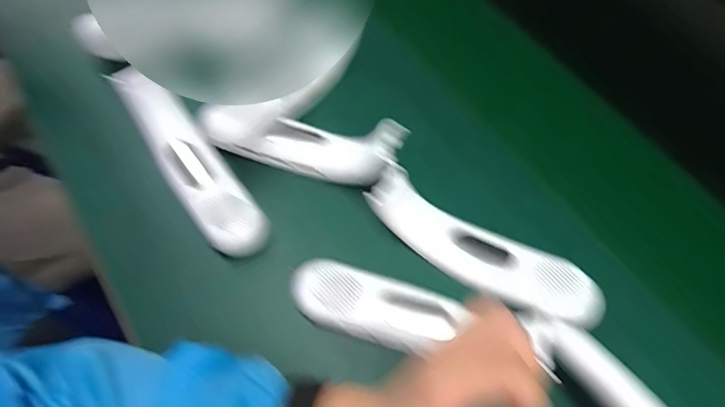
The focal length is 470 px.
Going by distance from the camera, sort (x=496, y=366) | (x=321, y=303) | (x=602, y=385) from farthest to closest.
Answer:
(x=321, y=303), (x=602, y=385), (x=496, y=366)

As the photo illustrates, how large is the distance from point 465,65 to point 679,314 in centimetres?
52.7

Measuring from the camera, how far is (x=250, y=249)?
0.410 metres

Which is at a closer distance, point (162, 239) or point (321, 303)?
point (321, 303)

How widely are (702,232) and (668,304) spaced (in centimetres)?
12.7

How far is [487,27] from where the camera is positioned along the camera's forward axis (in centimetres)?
70.8

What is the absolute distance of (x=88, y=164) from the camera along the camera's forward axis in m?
0.691

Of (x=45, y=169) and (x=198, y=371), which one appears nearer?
(x=198, y=371)

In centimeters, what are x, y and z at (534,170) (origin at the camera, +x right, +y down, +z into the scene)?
(30.2, -5.8, 82.3)

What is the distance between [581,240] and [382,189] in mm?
579

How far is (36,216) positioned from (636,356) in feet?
3.129

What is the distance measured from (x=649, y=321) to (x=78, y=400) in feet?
2.672

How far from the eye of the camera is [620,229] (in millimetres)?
808

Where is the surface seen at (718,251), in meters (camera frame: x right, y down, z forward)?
(0.561, 0.076, 0.738)

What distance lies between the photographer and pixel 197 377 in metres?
0.304

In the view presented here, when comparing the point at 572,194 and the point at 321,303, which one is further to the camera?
the point at 572,194

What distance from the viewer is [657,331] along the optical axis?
76.2cm

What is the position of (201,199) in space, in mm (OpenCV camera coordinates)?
(-142, -4, 413)

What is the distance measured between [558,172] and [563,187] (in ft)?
0.095

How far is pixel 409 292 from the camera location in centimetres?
39.1

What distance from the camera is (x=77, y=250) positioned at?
0.678 meters

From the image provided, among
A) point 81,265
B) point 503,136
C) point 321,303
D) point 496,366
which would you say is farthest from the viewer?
point 503,136

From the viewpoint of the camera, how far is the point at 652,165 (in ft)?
2.551
